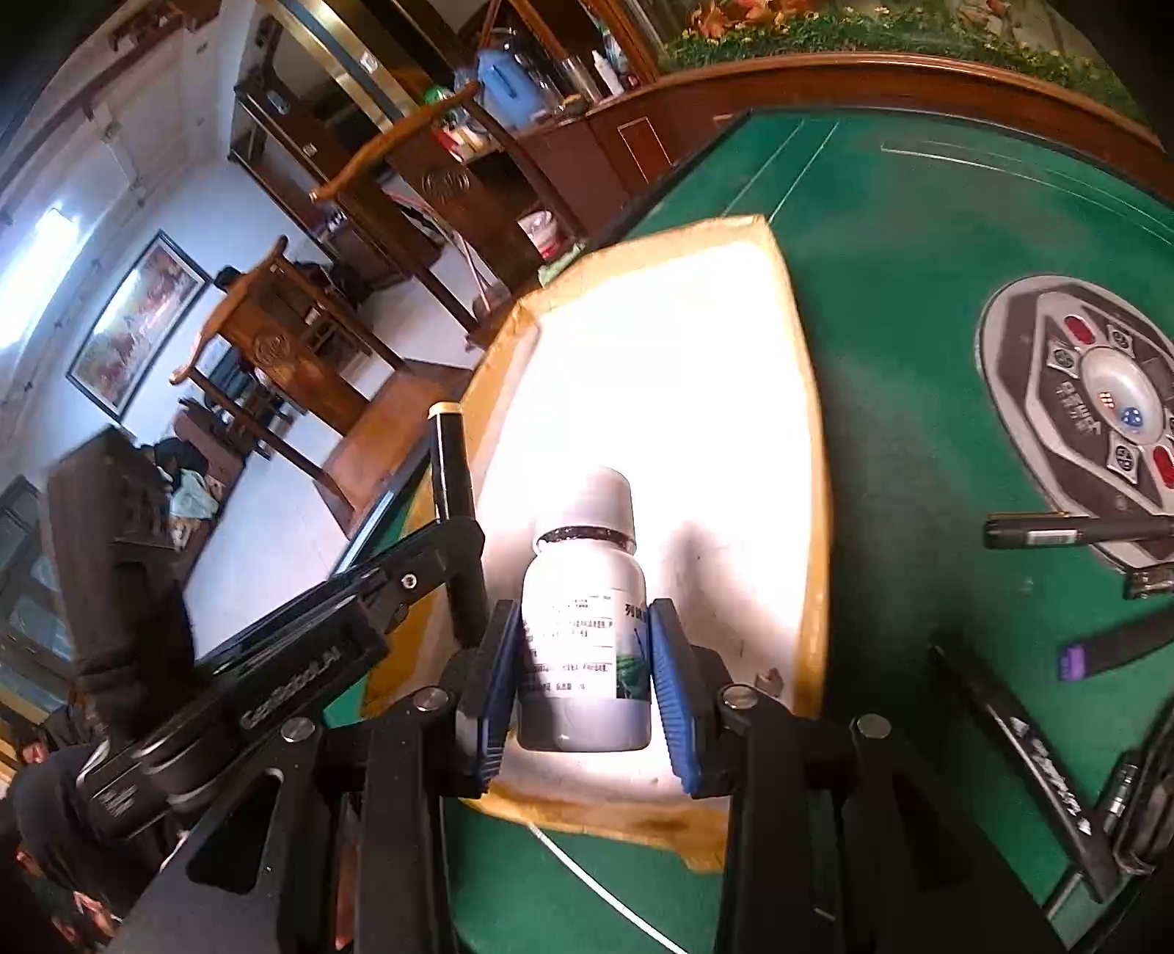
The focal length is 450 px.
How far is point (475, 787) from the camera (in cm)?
6.1
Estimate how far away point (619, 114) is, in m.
1.00
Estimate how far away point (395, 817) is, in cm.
4.5
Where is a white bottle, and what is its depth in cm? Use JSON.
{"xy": [585, 693], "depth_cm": 9.2}
